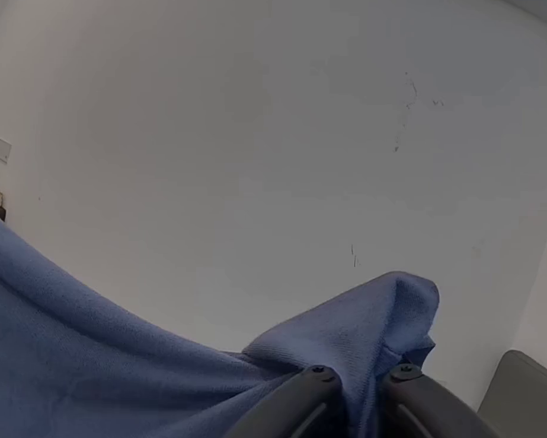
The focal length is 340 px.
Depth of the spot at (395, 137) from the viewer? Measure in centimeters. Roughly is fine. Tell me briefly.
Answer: From the lens, the spot at (395, 137) is about 106cm away.
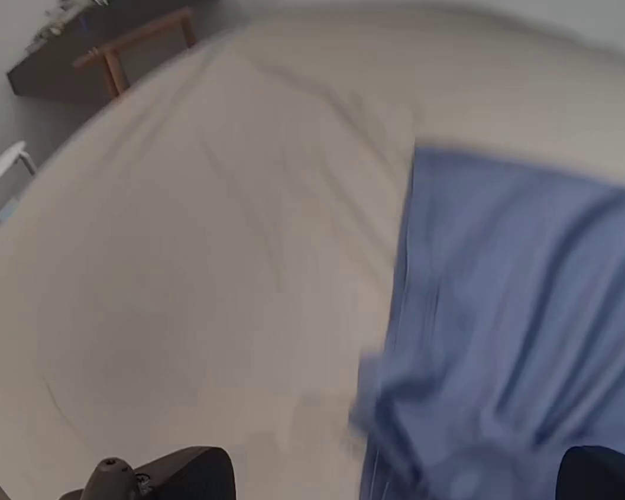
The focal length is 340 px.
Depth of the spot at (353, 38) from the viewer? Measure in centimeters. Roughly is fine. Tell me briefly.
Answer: From the lens, the spot at (353, 38) is about 72cm away.
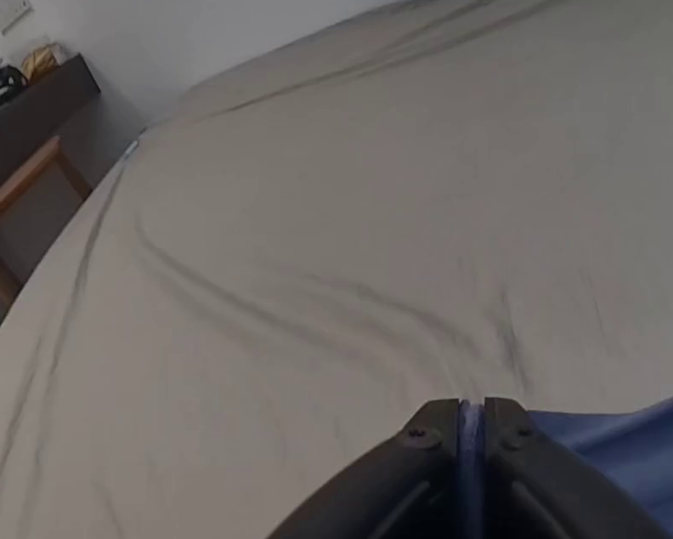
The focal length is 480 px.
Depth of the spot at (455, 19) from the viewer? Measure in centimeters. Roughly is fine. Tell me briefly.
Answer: From the lens, the spot at (455, 19) is about 80cm away.
